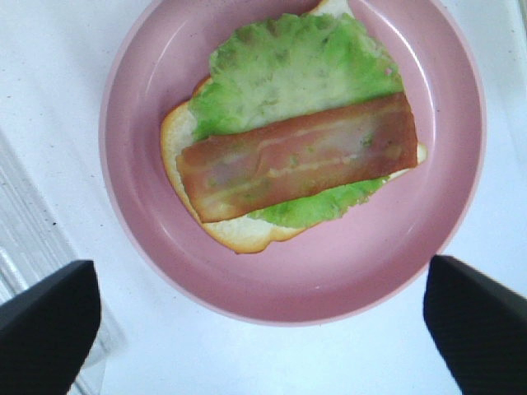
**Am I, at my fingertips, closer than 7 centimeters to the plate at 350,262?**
no

